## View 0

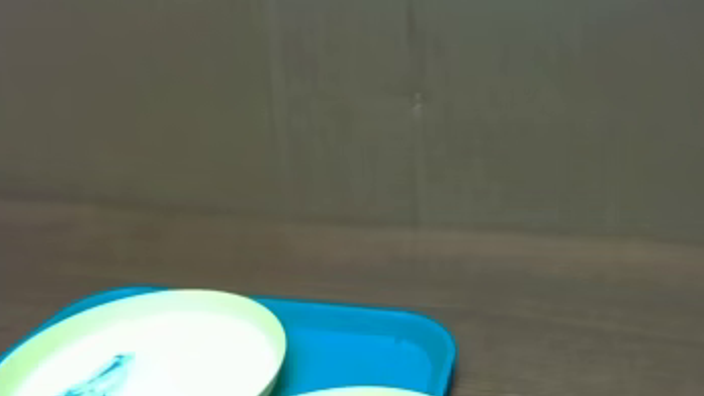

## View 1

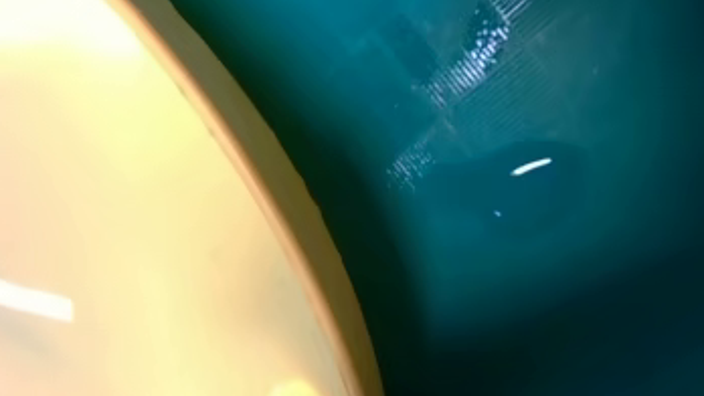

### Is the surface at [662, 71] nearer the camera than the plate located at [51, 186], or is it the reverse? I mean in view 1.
the surface at [662, 71]

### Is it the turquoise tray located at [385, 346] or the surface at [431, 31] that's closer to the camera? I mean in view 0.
the turquoise tray located at [385, 346]

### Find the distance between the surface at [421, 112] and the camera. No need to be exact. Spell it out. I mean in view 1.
eight centimetres

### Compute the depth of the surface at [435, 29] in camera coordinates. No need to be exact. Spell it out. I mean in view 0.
fifty-eight centimetres

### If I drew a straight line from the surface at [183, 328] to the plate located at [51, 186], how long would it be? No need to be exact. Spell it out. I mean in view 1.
three centimetres

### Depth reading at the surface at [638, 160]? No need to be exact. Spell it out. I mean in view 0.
fifty-six centimetres

